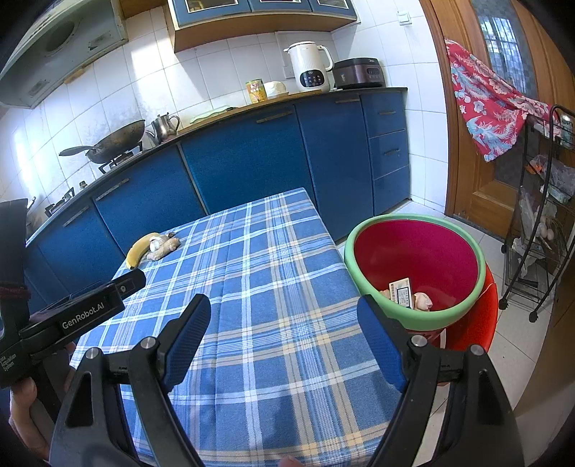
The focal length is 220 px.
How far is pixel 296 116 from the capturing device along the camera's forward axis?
78.6cm

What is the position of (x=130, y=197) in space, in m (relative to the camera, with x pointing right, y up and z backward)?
(-0.547, 0.141, -0.625)

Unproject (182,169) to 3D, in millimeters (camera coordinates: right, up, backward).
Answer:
(-362, 240, -681)

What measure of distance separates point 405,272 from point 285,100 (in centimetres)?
71.7

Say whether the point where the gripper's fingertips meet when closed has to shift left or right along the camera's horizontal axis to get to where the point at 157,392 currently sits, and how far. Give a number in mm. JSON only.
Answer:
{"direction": "left", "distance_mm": 41}

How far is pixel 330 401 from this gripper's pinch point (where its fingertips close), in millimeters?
125

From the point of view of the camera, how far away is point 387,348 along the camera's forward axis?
0.07m

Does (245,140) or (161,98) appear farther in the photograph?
(161,98)

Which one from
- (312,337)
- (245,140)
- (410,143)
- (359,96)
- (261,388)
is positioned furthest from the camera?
(410,143)

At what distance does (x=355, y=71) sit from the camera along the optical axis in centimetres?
96.2

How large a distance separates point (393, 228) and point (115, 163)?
1.07 m

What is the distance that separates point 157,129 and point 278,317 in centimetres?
110.0

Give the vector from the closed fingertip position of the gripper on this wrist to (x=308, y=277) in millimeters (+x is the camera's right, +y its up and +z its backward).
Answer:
(30, -19, -175)

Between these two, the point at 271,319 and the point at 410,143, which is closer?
the point at 271,319

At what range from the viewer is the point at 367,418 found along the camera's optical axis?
13.5 cm

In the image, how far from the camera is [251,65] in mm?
1015

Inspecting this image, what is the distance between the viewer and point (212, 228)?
19.97 inches

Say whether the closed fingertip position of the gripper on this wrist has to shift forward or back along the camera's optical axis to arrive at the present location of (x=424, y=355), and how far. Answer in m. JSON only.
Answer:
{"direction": "back", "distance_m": 0.068}

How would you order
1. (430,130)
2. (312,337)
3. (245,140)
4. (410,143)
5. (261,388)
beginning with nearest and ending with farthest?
(261,388)
(312,337)
(245,140)
(430,130)
(410,143)

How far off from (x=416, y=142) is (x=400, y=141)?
119 mm

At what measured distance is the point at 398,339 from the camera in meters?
0.07

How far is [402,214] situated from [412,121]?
106.4 centimetres

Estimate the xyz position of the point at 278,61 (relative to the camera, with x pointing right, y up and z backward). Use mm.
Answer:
(-47, 1111, -1063)

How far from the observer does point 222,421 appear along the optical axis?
0.16 m

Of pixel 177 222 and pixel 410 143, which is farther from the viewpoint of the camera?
pixel 410 143

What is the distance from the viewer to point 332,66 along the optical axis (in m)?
0.84

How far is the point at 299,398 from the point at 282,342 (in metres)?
0.07
